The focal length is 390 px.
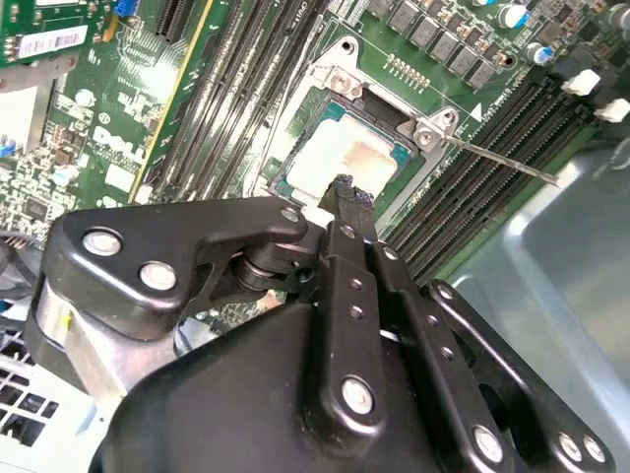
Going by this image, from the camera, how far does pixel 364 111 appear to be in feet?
0.577

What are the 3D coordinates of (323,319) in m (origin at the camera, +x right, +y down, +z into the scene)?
(0.002, 0.017, 0.077)

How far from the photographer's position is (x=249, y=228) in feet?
0.319

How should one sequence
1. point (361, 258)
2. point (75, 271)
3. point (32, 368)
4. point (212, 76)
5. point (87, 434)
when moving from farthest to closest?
point (32, 368) → point (87, 434) → point (212, 76) → point (361, 258) → point (75, 271)

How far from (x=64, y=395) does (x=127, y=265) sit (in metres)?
0.233

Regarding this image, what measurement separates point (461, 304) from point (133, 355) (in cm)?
9.1

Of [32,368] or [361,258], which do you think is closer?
[361,258]

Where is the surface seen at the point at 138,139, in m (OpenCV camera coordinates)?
(-0.087, -0.047, 0.193)

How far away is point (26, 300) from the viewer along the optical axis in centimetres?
27.0

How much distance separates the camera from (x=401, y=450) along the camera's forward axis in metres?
0.065

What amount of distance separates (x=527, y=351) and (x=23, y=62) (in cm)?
20.9

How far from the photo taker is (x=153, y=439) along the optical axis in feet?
0.160

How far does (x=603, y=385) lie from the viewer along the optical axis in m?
0.130

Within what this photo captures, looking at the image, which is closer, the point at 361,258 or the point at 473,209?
the point at 361,258

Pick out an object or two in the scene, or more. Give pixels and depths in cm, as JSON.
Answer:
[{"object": "cpu", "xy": [330, 163], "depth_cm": 18.5}]

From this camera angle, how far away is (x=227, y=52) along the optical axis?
0.545 ft

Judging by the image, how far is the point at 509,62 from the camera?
164mm

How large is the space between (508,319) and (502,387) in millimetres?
89
